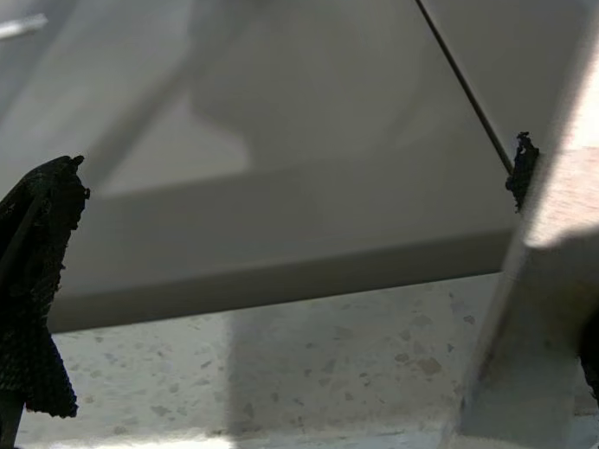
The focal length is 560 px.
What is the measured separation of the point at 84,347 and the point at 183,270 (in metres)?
0.061

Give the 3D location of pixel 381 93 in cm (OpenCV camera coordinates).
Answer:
(4.0, -6.5, 27.8)

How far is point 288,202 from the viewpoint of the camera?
0.228 metres

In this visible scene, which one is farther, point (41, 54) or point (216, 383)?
point (41, 54)

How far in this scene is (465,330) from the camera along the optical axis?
0.450 feet

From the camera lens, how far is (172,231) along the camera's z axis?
0.227 metres

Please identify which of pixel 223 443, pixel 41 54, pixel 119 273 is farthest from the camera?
pixel 41 54

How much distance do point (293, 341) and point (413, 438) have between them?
0.116ft

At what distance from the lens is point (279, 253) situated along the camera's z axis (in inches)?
8.15

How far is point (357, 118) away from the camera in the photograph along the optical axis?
0.265 meters

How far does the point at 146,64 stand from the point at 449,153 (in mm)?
212

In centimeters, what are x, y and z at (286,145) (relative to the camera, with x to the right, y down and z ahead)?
(-0.7, -3.7, 25.9)

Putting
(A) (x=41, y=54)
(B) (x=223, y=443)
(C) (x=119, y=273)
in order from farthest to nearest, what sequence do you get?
(A) (x=41, y=54)
(C) (x=119, y=273)
(B) (x=223, y=443)

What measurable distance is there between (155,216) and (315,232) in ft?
0.237

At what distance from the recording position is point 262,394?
0.133 metres

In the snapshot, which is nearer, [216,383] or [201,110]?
[216,383]

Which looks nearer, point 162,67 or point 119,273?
point 119,273

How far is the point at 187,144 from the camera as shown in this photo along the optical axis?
0.273 metres

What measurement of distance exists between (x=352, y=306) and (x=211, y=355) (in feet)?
0.125

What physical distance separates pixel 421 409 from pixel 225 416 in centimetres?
4.4

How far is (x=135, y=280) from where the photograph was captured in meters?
0.209

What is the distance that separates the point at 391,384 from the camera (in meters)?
0.130

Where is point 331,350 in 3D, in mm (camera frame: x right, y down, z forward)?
(7, 30, 138)
